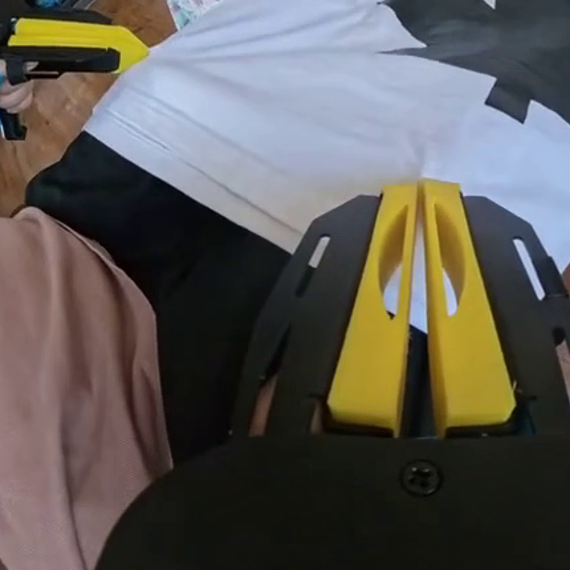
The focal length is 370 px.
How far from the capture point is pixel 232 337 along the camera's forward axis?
20.0 cm

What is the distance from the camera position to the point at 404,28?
0.30 m

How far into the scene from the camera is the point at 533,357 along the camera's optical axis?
2.37 inches

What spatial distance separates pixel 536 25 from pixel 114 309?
0.43 metres

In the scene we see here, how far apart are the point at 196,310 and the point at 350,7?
1.177 feet

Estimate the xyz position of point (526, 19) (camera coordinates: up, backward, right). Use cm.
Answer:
(26.7, -24.9, 23.1)

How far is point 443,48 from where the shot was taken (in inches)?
10.58

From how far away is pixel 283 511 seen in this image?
53mm

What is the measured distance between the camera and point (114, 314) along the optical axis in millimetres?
218

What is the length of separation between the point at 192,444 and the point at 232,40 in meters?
0.34

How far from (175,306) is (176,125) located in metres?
0.16

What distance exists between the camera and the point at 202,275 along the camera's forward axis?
0.742ft

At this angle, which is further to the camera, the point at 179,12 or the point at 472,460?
the point at 179,12

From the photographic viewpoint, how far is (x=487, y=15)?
0.27 metres

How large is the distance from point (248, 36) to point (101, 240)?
23.3 centimetres

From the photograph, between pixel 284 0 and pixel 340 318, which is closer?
pixel 340 318

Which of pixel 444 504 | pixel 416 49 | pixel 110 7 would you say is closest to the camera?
pixel 444 504

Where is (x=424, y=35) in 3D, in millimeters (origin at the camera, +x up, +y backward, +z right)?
(247, -291, 126)

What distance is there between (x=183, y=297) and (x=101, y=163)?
16.9 centimetres

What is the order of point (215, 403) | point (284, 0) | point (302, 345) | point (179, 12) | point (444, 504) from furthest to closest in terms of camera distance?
point (179, 12) → point (284, 0) → point (215, 403) → point (302, 345) → point (444, 504)

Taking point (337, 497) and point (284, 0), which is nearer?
point (337, 497)

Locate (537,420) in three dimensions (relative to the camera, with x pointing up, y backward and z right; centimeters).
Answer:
(-2.6, -5.3, 4.0)

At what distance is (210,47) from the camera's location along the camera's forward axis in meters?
0.32
